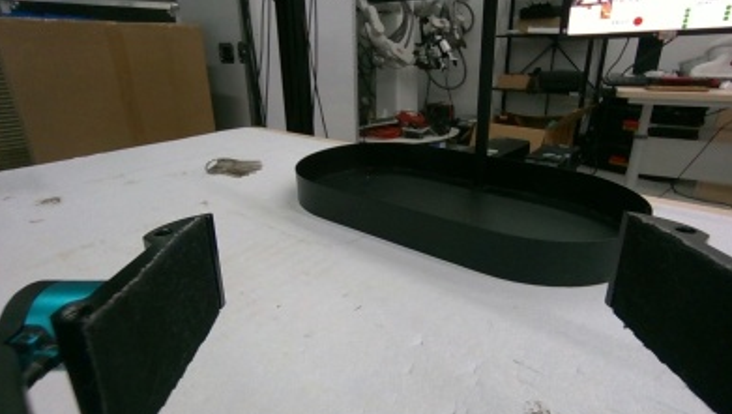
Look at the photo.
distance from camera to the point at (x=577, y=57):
2.74 m
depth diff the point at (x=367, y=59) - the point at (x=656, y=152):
1.51 m
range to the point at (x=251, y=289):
0.24 m
